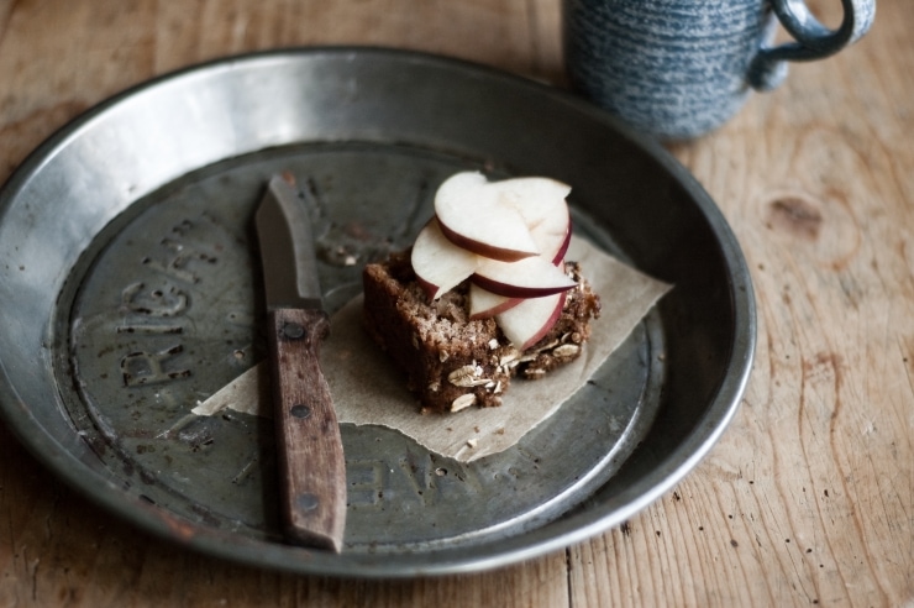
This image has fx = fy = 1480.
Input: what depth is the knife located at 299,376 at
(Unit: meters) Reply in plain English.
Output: The distance between the lens and the knife located at 299,376 is 0.477 m.
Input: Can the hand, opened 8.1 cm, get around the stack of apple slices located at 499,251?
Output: yes
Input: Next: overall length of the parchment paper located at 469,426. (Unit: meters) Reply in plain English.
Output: The actual length of the parchment paper located at 469,426 is close to 0.163 m.
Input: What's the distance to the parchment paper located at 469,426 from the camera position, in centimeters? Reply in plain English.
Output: The range from the camera to the parchment paper located at 469,426 is 48.4 cm.
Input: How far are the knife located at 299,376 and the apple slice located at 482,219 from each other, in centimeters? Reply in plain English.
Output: Between the knife located at 299,376 and the apple slice located at 482,219, the distance is 8.0 cm.
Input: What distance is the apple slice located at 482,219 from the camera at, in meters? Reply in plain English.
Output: Looking through the camera, the apple slice located at 482,219 is about 0.493 m away.
